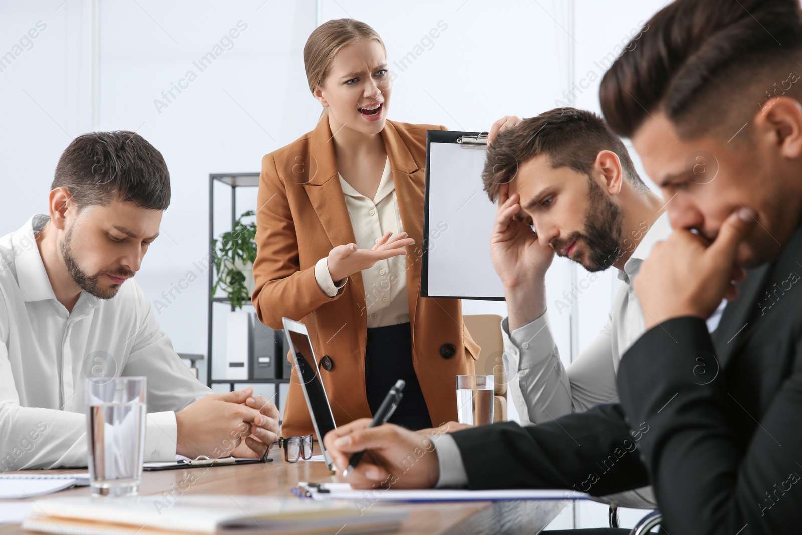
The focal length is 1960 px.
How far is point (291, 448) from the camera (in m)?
3.10
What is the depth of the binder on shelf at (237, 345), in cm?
603.2
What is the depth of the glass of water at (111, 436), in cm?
274.7
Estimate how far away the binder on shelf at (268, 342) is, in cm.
606.0
